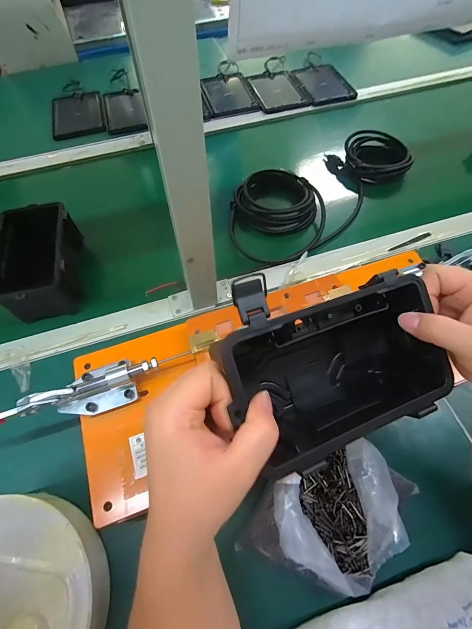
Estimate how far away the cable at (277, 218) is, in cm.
57.6
